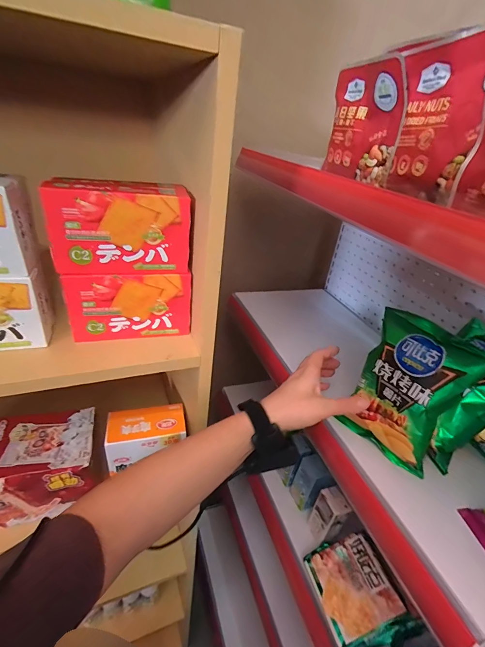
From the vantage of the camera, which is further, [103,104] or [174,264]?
[103,104]

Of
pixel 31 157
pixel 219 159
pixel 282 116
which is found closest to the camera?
pixel 219 159

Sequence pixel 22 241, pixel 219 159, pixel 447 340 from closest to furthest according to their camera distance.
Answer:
1. pixel 219 159
2. pixel 22 241
3. pixel 447 340

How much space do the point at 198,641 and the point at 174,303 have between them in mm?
1277

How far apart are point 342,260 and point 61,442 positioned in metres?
0.734

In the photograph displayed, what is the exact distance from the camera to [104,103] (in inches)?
23.29

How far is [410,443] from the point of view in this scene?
39.3 cm

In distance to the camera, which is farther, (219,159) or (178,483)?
(178,483)

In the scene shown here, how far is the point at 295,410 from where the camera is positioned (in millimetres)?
370

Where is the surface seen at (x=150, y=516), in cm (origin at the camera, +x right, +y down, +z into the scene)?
(-9.9, 20.6, 33.9)

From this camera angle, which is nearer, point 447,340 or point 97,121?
point 447,340

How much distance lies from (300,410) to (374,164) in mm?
270

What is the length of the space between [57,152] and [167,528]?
550 millimetres

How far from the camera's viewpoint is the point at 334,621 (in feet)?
1.646

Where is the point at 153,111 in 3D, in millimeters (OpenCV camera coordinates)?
(-199, -473, 706)

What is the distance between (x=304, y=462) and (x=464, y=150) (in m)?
0.614

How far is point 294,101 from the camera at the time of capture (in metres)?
0.730

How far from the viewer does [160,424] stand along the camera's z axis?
510 mm

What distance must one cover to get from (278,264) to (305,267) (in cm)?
8.7

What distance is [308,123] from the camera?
0.780 metres

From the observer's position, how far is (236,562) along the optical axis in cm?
117.1

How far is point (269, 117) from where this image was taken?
720mm

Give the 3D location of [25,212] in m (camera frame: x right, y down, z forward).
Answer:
(-0.234, -0.120, 0.341)
